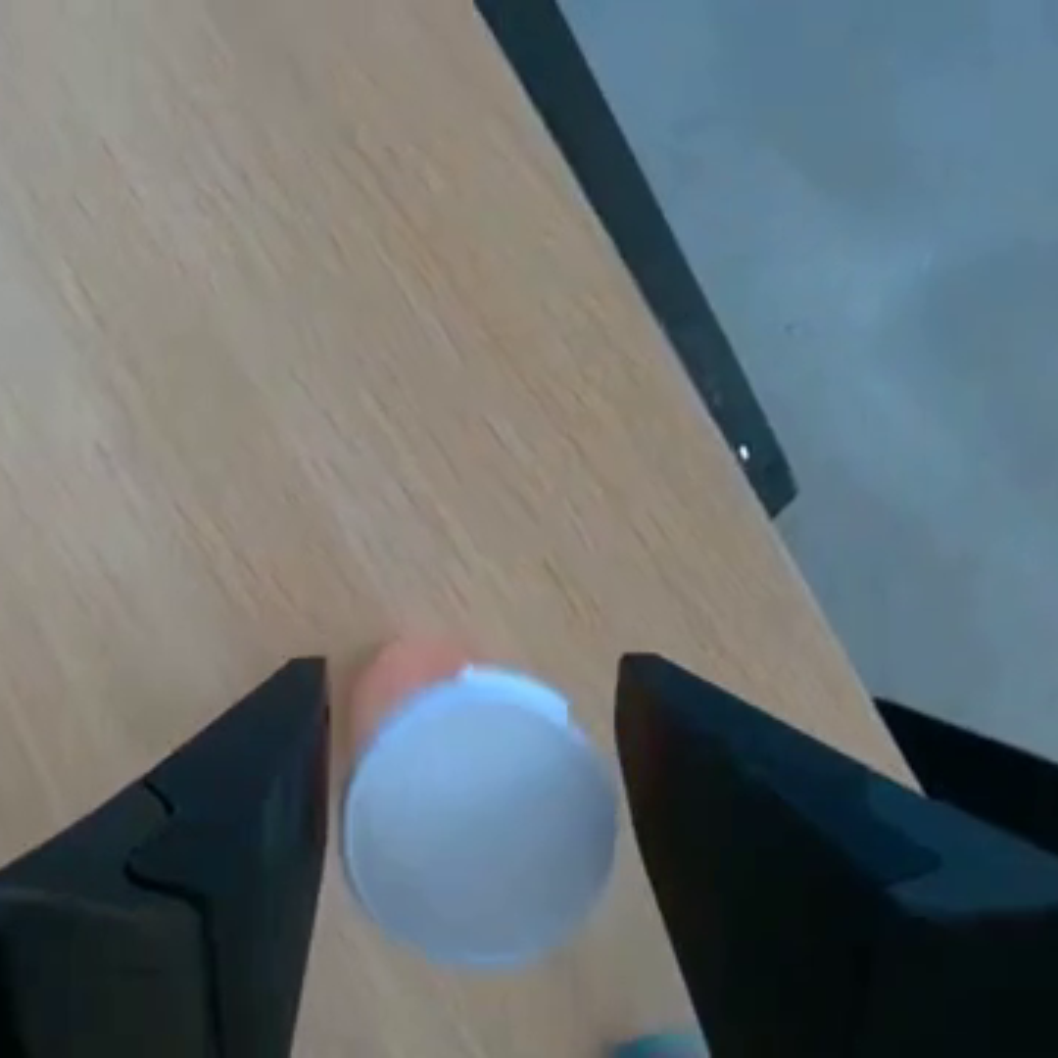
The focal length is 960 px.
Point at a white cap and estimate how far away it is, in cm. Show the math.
Pixel: (480, 792)
Endpoints: (419, 947), (548, 690)
Span in pixels = sqrt((548 - 419)^2 + (947 - 690)^2) = 288 px
Actual span ≈ 2.7 cm
Distance = focal length * actual span / span in pixels = 960 * 2.7 / 288 = 9.0 cm
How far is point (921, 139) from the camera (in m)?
1.15
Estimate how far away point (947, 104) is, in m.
1.15
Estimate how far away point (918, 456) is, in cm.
115.4
